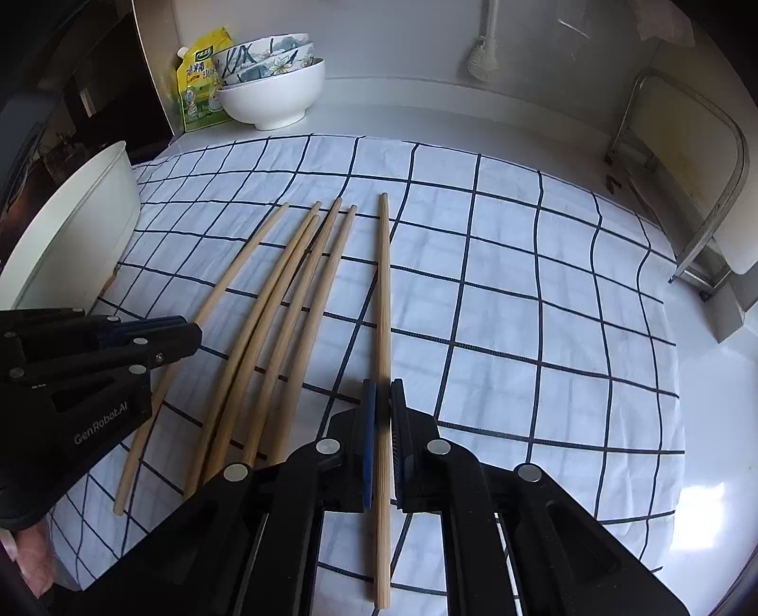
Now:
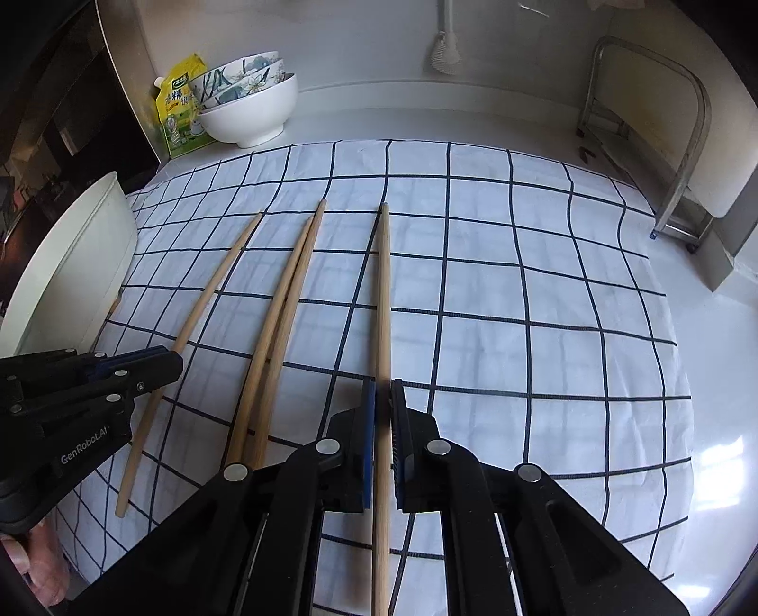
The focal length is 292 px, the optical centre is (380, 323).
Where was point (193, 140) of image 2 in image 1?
[210, 116]
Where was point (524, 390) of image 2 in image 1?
[526, 434]
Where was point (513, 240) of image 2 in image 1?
[534, 269]
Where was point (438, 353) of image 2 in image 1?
[444, 386]
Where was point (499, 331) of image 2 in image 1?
[509, 369]
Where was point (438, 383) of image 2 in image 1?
[441, 418]
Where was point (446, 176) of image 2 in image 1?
[472, 191]
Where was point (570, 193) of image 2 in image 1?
[597, 227]
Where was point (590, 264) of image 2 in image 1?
[607, 304]
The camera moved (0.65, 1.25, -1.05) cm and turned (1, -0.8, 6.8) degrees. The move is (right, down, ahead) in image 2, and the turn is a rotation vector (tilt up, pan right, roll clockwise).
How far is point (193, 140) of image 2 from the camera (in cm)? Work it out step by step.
In image 1: (210, 116)
Lens distortion: too large to triangulate
Depth ≈ 33.9 cm
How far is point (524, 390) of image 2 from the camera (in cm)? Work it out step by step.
In image 1: (526, 434)
Lens distortion: too large to triangulate
Depth ≈ 12.4 cm
